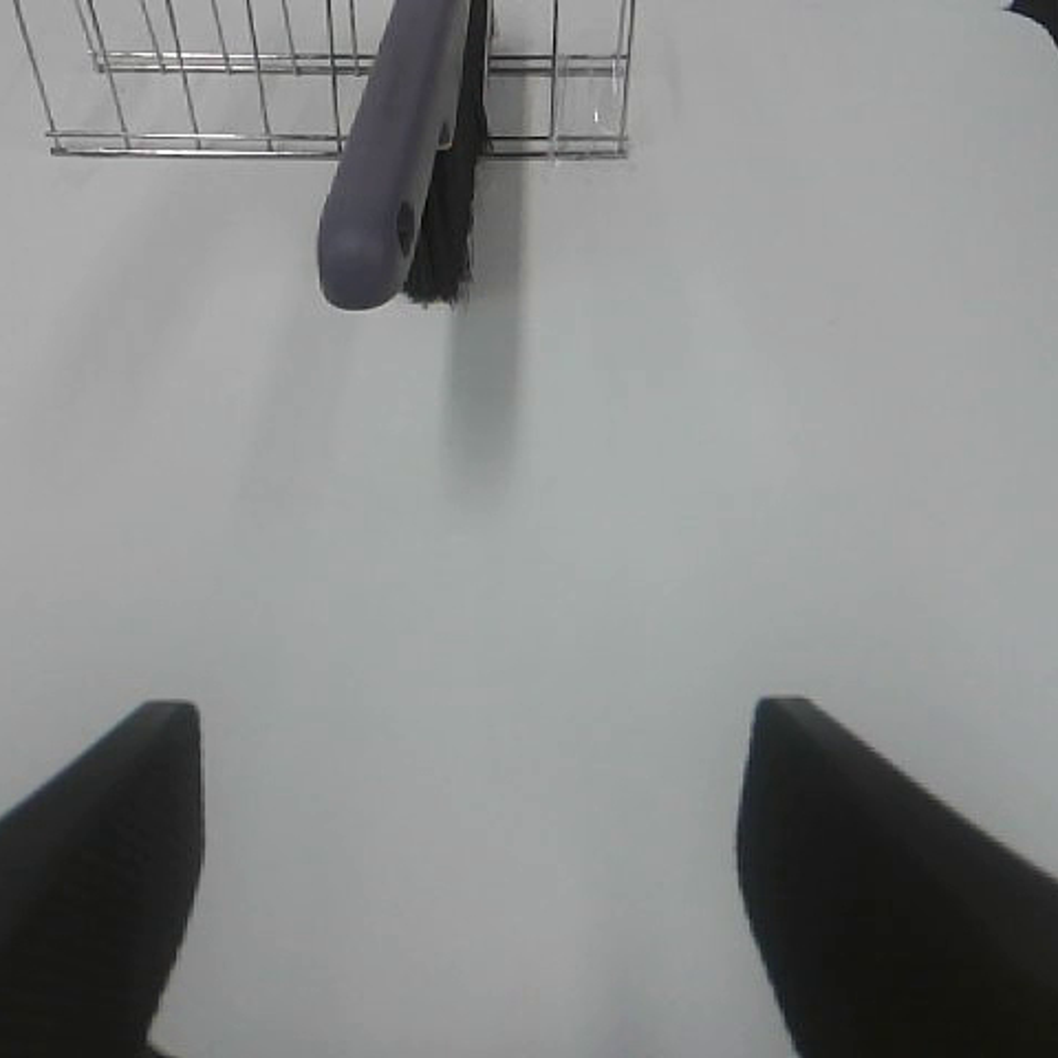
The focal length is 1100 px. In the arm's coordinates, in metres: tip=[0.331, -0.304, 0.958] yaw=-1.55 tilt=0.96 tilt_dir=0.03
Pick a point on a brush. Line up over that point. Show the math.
Brush: pixel (391, 153)
Where the gripper would land: below the image
Gap right in the image ≈ -0.023 m
Gap up in the image ≈ 0.252 m
Image right, in the arm's axes = (cos(yaw), sin(yaw)) = (cos(-1.55), sin(-1.55)) = (0.021, -1.000)
Image up, in the arm's axes = (-sin(yaw), cos(yaw)) = (1.000, 0.021)
Move = gap right × image right + gap up × image up = -0.023 × (0.021, -1.000) + 0.252 × (1.000, 0.021) = (0.252, 0.028) m
Goal = tip + move = (0.331, -0.304) + (0.252, 0.028) = (0.583, -0.276) m
Distance to move = √(0.252² + 0.028²) = 0.254 m
Lined up before the move (within 0.02 m)? 0.254 ≥ 0.02, so no
